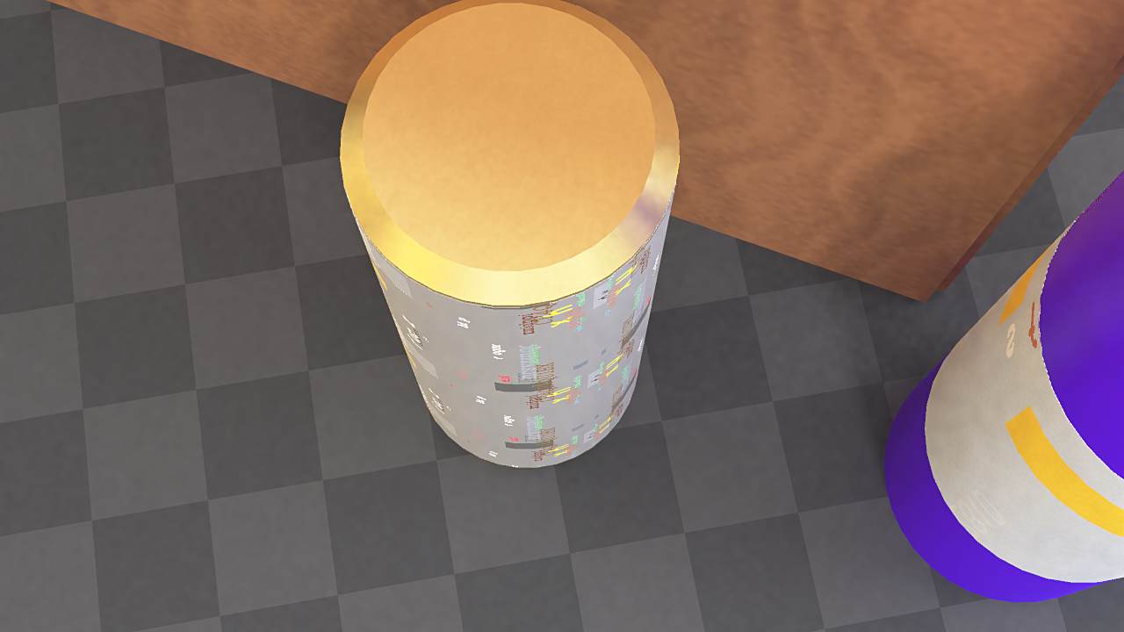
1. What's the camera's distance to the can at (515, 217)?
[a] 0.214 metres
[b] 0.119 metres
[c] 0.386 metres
a
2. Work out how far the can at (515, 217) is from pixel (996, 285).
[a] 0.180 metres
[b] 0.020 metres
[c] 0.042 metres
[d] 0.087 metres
a
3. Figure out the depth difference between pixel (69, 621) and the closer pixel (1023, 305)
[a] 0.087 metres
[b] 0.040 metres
a
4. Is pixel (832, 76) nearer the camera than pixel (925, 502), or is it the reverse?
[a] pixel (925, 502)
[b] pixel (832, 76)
b
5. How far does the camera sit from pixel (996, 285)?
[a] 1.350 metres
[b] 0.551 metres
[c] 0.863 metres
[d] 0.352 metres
d
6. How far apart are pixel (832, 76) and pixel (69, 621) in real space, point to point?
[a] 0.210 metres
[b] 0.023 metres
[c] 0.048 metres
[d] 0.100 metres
a
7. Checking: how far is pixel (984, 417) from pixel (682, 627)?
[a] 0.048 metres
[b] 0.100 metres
b
